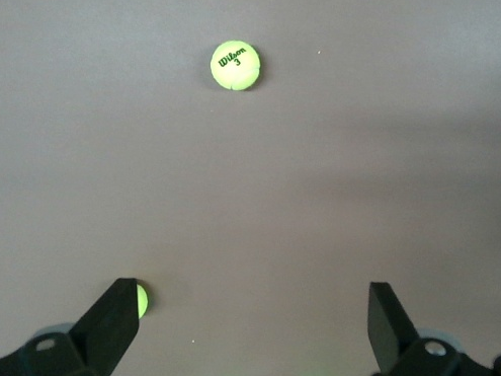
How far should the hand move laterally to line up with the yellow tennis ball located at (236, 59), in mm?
left: 47 mm
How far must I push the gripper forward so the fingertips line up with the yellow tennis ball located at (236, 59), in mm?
379 mm
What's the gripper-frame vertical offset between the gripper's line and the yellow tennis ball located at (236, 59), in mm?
up: 159 mm
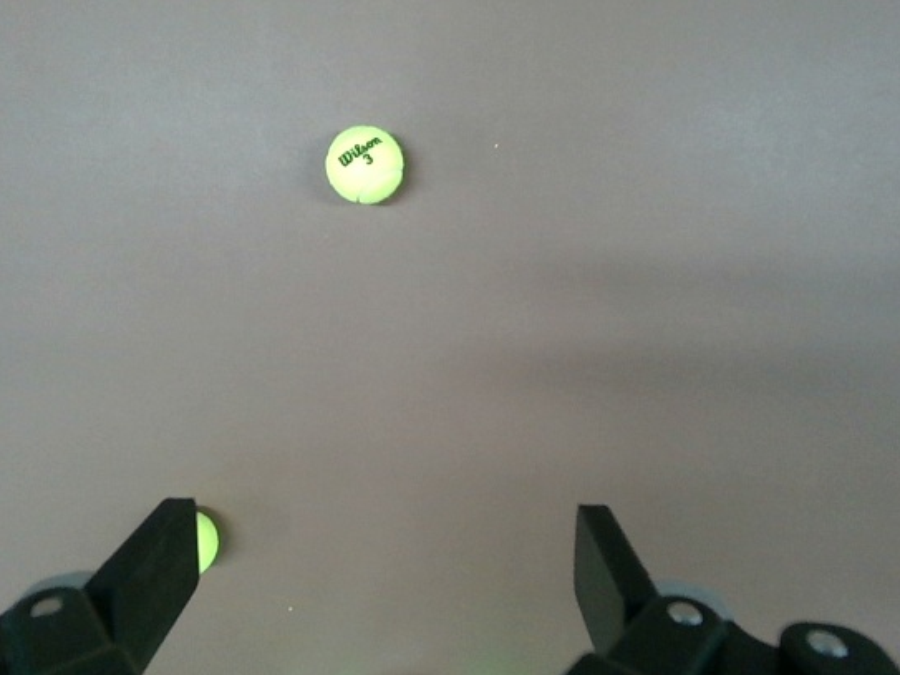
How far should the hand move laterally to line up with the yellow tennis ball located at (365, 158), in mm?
left: 44 mm
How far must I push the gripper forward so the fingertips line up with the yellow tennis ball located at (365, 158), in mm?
401 mm
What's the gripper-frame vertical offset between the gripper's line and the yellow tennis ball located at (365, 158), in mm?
up: 147 mm
